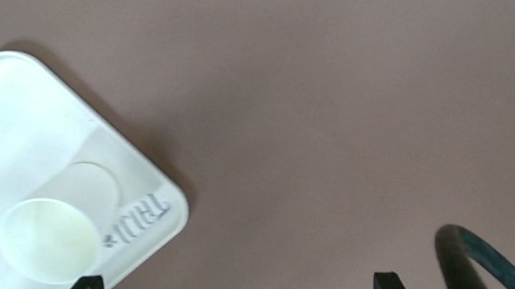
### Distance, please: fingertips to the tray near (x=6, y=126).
Approximately 32.1 cm.

